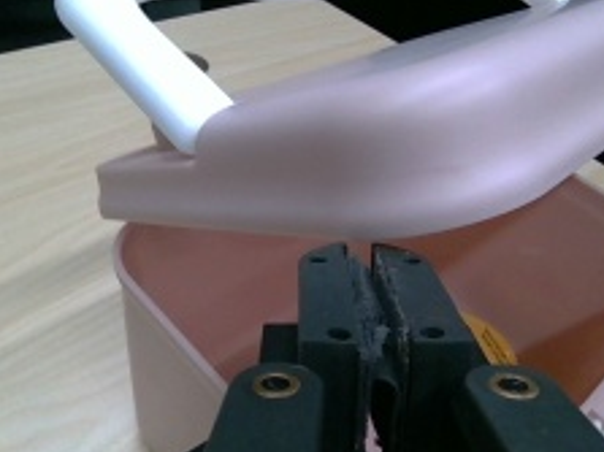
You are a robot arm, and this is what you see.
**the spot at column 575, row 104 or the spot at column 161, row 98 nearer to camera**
The spot at column 575, row 104

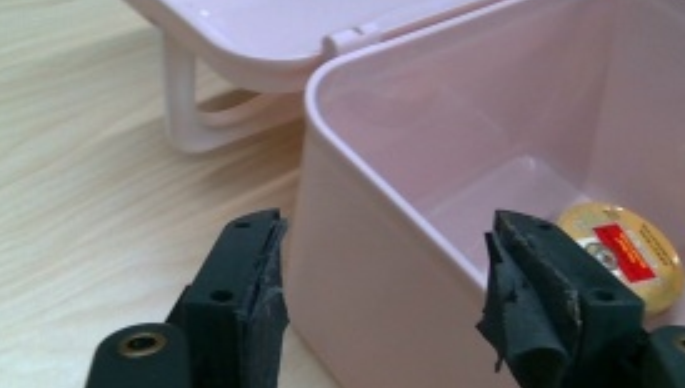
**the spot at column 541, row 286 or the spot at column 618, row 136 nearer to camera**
The spot at column 541, row 286

